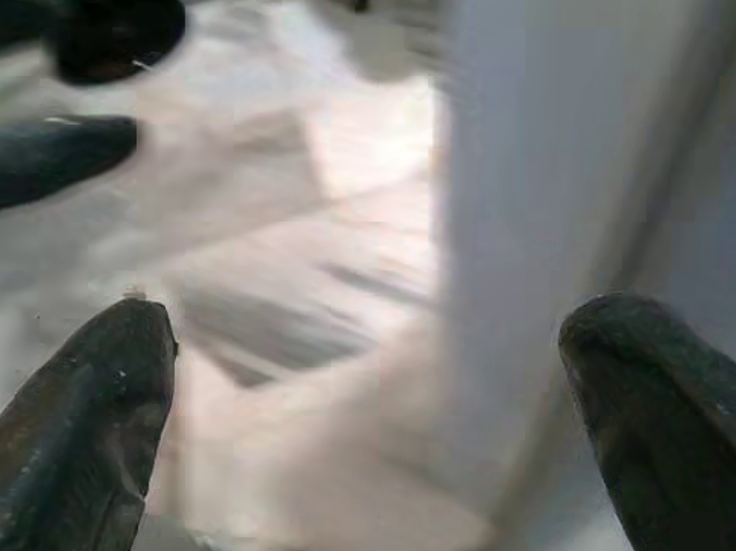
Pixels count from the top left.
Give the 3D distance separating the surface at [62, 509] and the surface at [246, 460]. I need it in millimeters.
839
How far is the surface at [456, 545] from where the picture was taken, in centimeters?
79.4
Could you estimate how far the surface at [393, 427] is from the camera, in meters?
0.863
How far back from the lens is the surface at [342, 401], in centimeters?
88.8
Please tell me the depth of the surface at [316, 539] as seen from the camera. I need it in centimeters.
80.0
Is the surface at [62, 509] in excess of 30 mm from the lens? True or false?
True.
